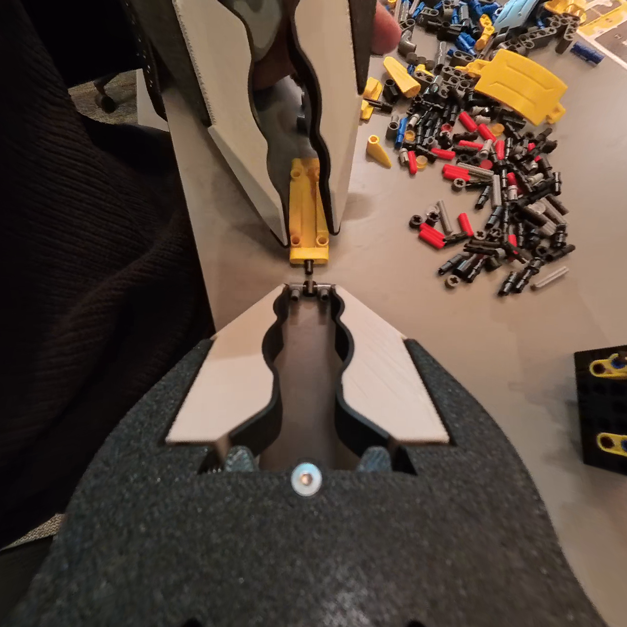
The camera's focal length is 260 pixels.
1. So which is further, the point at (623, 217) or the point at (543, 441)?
The point at (623, 217).
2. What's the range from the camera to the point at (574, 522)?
12.4 centimetres.
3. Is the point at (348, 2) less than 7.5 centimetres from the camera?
No.
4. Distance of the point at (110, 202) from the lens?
17.9 centimetres.
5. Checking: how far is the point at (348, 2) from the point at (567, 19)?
23.1 centimetres.
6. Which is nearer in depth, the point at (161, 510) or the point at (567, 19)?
The point at (161, 510).
